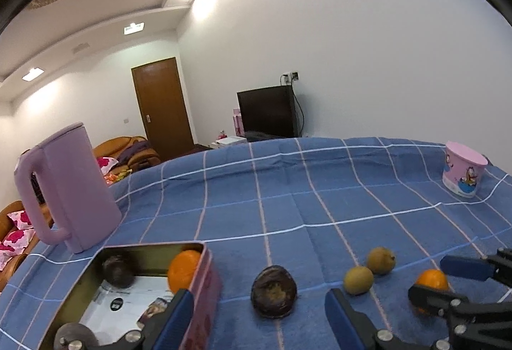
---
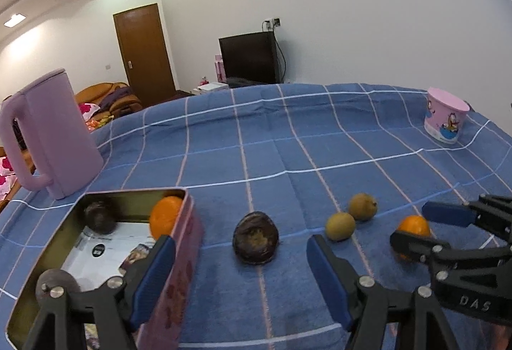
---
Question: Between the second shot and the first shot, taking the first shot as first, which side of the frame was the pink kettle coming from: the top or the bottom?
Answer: the bottom

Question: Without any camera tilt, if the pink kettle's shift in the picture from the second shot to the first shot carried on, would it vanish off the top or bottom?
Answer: bottom

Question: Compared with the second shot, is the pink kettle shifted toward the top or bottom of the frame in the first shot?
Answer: bottom

